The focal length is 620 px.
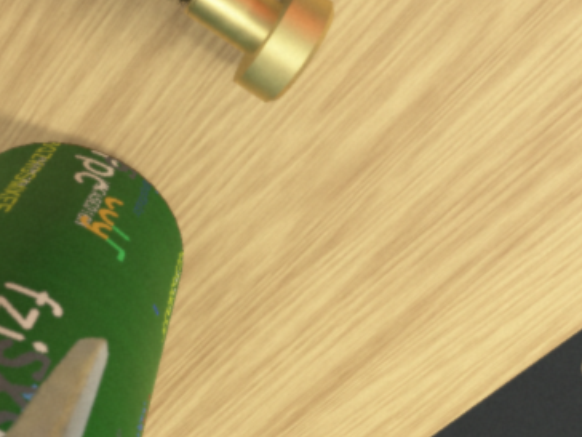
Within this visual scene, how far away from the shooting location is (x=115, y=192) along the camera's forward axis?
0.561ft

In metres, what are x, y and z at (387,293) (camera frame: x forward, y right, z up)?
(0.216, 0.033, -0.026)

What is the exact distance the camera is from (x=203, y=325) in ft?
0.73

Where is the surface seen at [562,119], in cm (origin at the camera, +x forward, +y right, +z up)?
(18.5, 7.9, 2.9)

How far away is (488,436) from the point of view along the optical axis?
1.48 metres

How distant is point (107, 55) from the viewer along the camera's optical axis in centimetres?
17.3

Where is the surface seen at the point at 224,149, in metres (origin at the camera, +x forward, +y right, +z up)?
(0.188, -0.020, 0.021)

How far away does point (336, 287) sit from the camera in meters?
0.21

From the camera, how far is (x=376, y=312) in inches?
8.69

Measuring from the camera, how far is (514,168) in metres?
0.19

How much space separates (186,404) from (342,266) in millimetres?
86

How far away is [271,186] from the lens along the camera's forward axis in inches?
7.67

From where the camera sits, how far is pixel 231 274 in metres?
0.21
